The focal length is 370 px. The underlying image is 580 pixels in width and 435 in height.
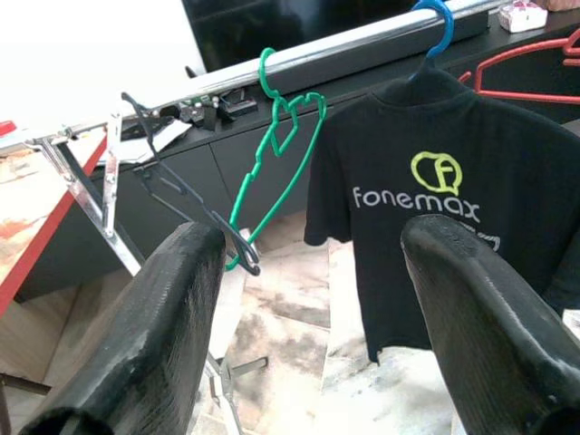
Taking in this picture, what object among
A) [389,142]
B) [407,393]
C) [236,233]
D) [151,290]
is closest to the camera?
[151,290]

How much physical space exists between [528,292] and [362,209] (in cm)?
57.1

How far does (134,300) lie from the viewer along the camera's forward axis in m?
0.065

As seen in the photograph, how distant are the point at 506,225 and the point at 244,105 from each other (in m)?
0.880

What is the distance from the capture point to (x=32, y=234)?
493 mm

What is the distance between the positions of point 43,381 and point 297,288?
0.872m

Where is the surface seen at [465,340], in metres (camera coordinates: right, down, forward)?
(0.033, 0.024, 0.072)

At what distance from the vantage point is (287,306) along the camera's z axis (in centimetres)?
121.5

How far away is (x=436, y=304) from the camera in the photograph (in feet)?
0.282

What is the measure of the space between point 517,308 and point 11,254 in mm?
549

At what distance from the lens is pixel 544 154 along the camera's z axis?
0.410 meters

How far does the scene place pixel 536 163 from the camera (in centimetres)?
41.9

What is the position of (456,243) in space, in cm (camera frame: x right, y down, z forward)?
(3.5, 0.6, 8.1)

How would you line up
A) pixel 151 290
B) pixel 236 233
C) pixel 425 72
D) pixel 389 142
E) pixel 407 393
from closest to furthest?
pixel 151 290 → pixel 236 233 → pixel 425 72 → pixel 389 142 → pixel 407 393

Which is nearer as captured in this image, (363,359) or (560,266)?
(560,266)

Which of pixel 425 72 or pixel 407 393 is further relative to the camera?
pixel 407 393

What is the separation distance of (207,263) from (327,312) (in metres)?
1.117

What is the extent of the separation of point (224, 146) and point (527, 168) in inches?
31.94

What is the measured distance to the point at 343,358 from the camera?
1.029 metres

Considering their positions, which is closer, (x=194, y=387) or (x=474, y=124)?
(x=194, y=387)

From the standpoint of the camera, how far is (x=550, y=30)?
1.133 metres

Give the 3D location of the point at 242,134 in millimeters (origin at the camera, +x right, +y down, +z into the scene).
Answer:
(-149, -237, 1062)

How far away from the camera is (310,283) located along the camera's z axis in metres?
1.272
